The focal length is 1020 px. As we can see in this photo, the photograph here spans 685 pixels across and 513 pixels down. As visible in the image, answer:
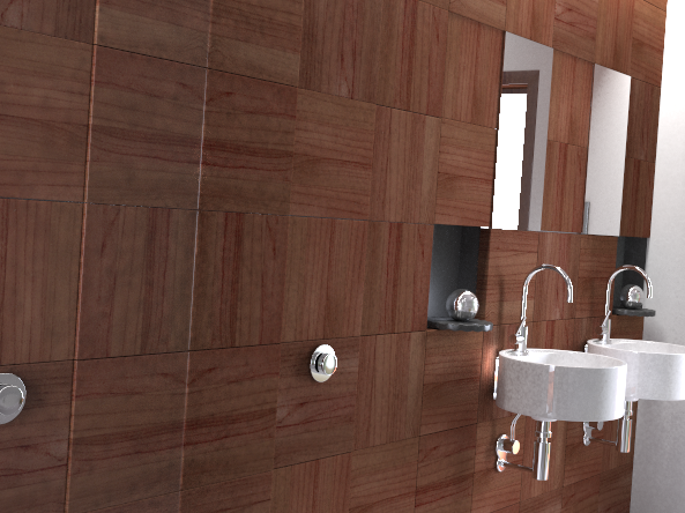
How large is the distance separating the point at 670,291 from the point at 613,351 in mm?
141

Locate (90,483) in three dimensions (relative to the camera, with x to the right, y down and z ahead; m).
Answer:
(-0.52, 0.47, 2.17)

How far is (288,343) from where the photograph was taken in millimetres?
2148

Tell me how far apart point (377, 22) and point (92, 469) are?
1.08 meters

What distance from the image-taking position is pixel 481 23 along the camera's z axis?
72.7 inches

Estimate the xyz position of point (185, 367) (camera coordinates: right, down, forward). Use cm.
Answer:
(-35, 25, 234)

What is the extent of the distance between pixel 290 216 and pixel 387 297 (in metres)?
0.30

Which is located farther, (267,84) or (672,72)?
(267,84)

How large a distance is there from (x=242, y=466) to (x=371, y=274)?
1.79ft

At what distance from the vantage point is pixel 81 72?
6.83ft

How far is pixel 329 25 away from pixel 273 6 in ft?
0.56

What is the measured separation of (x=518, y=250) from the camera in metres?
1.79

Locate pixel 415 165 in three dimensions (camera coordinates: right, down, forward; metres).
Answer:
(0.14, -0.17, 1.94)

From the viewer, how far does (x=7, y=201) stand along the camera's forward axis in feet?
6.51

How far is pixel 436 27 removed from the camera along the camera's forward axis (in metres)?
1.91

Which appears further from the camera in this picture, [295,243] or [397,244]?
[295,243]

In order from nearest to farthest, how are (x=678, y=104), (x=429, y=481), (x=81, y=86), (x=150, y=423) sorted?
(x=678, y=104) < (x=429, y=481) < (x=81, y=86) < (x=150, y=423)

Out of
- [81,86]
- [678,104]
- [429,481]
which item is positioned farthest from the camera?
[81,86]

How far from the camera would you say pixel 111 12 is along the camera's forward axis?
6.94 ft

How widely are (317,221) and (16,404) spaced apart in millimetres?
670

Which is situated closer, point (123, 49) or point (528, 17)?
point (528, 17)

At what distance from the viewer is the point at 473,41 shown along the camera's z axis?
6.09ft

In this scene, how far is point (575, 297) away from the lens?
1.72m
